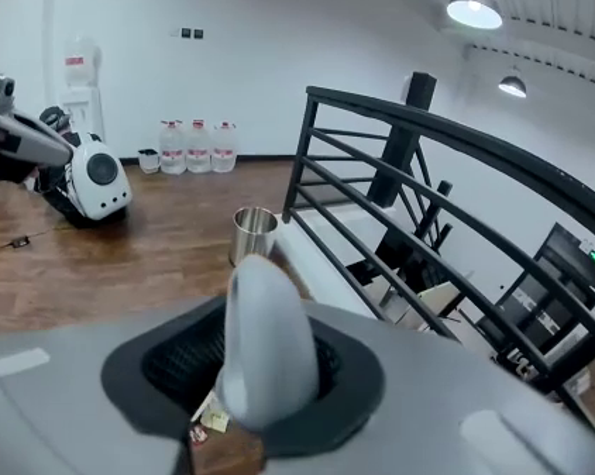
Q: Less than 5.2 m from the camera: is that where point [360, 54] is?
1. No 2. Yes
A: 2
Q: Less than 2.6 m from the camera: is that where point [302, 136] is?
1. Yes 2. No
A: 1
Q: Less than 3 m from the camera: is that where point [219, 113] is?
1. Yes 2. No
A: 1
